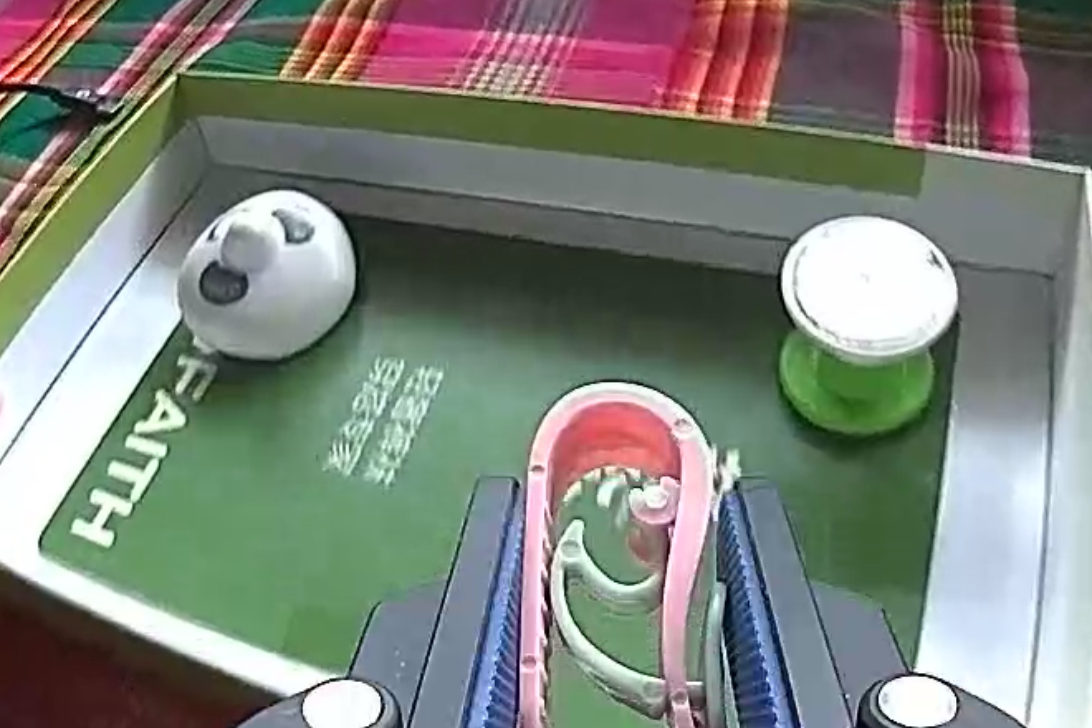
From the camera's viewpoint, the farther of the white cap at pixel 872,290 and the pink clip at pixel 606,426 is the white cap.
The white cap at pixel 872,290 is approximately 3 cm in width.
